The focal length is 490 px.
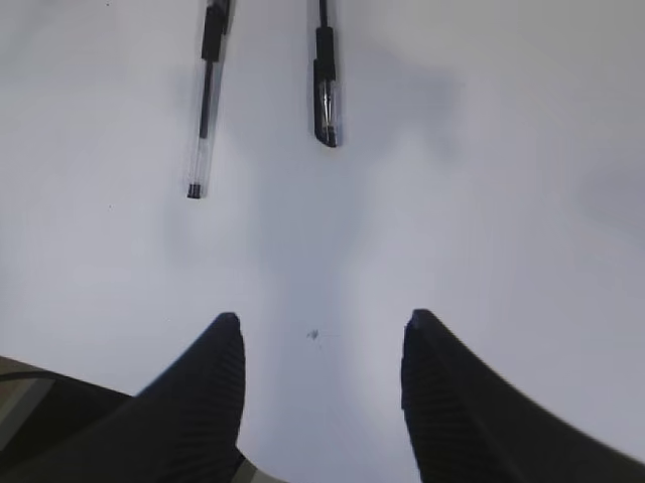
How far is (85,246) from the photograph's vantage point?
0.32m

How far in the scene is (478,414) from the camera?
0.07m

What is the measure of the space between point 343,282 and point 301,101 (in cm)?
11.3

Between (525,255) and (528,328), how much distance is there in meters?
0.04

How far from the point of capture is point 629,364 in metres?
0.29

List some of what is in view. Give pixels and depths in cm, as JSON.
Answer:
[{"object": "pens", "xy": [207, 91], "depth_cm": 29.9}]

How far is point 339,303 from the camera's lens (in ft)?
1.00

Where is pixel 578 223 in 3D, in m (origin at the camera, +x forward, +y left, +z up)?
(0.291, -0.149, -0.001)

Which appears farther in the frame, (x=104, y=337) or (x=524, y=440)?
(x=104, y=337)

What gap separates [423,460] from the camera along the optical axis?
0.10 metres

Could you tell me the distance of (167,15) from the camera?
29.9cm

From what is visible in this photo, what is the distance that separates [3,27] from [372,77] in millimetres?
230

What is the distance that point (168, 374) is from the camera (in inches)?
3.48

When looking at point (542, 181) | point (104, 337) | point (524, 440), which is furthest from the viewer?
point (104, 337)

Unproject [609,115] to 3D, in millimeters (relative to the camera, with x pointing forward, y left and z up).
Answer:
(285, -163, 61)

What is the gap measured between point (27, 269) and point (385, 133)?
243 mm

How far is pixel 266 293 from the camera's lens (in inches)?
12.17

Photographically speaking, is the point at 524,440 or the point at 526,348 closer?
the point at 524,440
